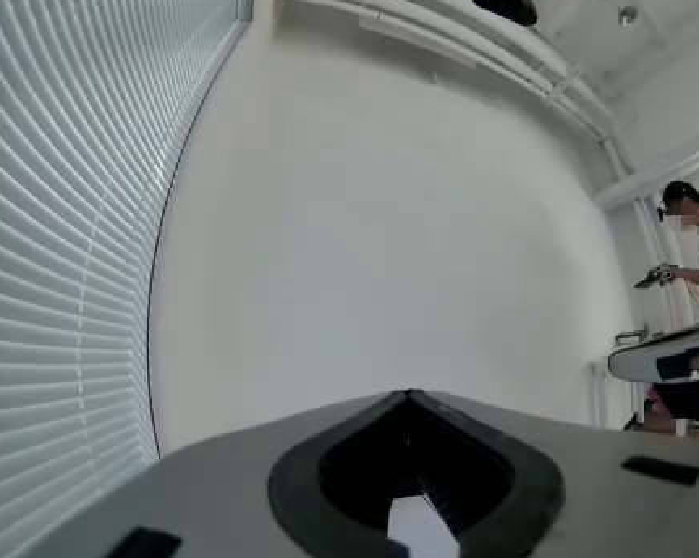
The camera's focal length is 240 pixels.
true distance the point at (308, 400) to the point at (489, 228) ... 1.047 metres
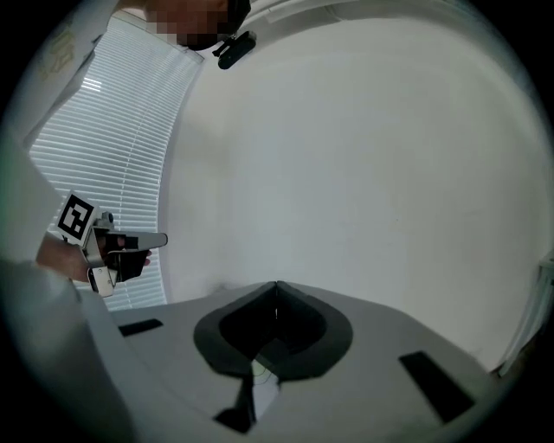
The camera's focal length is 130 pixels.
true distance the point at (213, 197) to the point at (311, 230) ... 0.527 metres
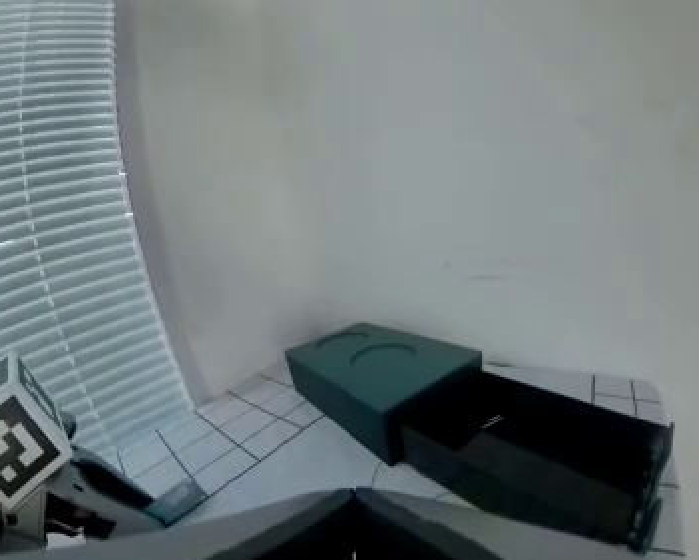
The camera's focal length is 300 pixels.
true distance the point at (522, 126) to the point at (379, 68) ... 0.236 metres
